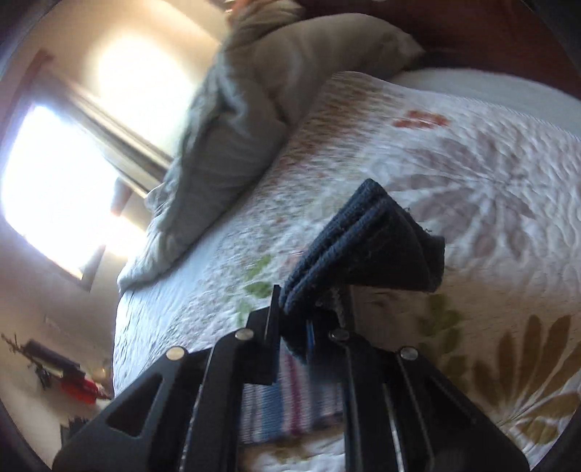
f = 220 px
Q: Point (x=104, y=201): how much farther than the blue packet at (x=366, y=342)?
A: I can't spot any blue packet.
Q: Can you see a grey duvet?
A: Yes.
